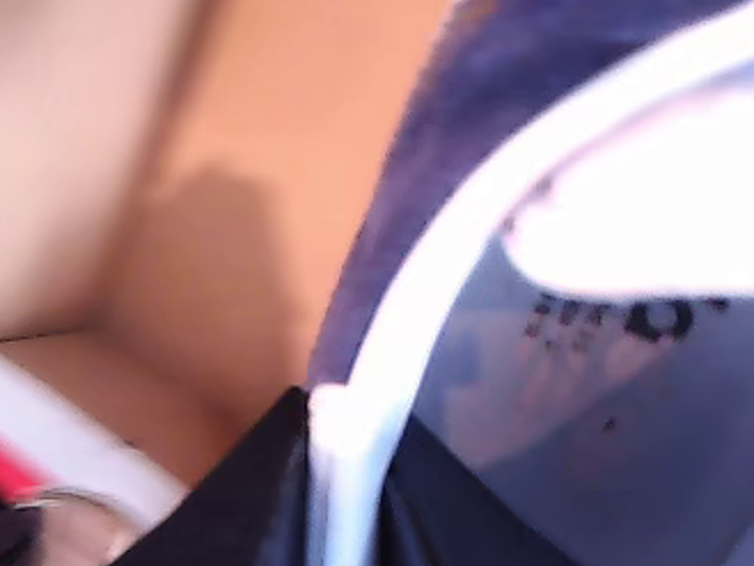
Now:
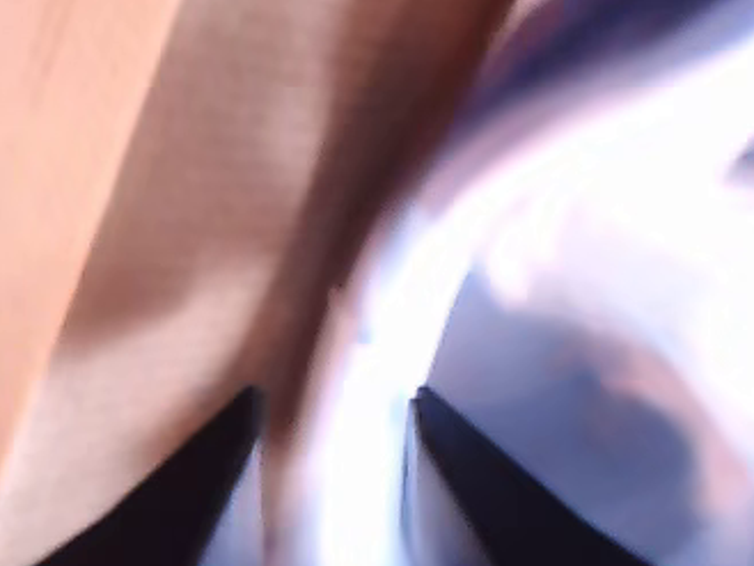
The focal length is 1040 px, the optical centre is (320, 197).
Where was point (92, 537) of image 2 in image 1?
on the gripper
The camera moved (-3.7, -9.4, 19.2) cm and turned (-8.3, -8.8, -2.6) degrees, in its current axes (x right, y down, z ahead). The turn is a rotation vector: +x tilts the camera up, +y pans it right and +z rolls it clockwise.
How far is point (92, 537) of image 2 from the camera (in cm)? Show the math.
Same point in image 1: it moves with the camera, so can't triangulate
Estimated depth ≈ 9.2 cm
